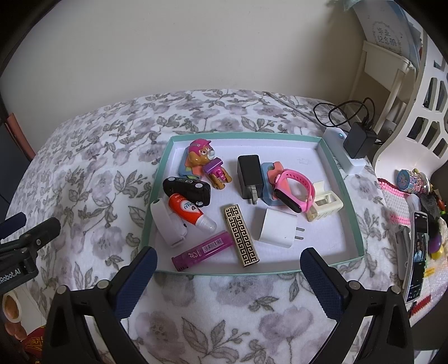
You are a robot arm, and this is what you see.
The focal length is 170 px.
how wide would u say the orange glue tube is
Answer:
Something like 0.9 inches.
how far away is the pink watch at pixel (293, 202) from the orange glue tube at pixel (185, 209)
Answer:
Close to 5.4 inches.
